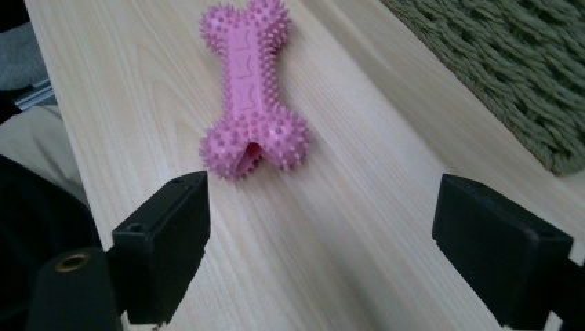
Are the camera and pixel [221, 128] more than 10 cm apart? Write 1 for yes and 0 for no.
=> 1
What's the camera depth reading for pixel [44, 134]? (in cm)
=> 28.7 cm or so.
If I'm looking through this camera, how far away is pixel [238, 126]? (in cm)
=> It's 15.2 cm away.
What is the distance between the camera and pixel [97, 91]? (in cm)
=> Roughly 21.2 cm from the viewpoint.
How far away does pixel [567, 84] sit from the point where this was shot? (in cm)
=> It's roughly 12.5 cm from the lens.
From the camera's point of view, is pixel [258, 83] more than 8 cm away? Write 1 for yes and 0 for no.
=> 1
